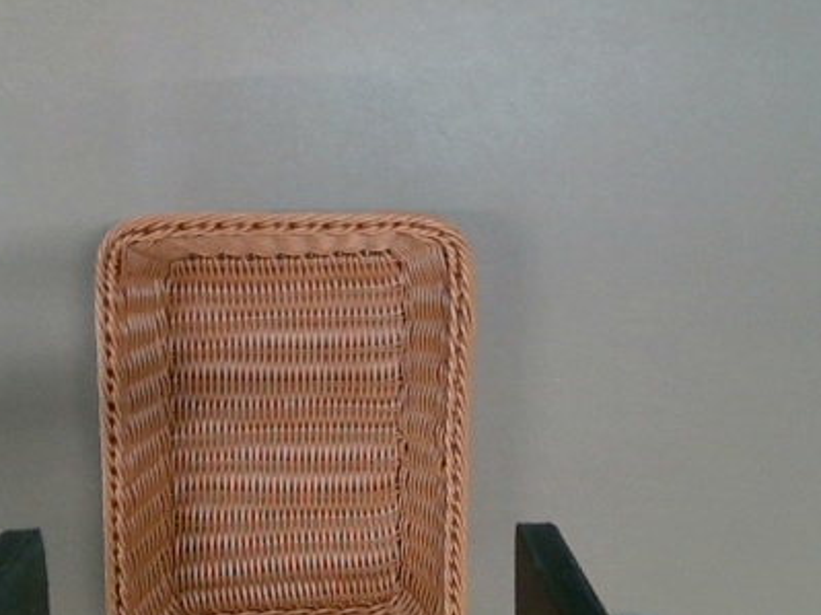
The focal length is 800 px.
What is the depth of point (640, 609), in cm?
60.8
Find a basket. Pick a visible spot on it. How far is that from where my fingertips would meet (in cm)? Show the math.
Where the fingertips would meet: at (281, 539), depth ≈ 16.4 cm
Basket: at (284, 350), depth ≈ 56.9 cm
Ahead = object depth - fingertip depth = 56.9 - 16.4 = 40.5 cm
Right of the fingertips ≈ -2.4 cm
Down from the fingertips ≈ 1.2 cm
Total distance = √(ahead² + right² + down²) = √(40.5² + (-2.4)² + 1.2²) = 40.6 cm
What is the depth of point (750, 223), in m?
0.573
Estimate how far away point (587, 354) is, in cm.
58.2
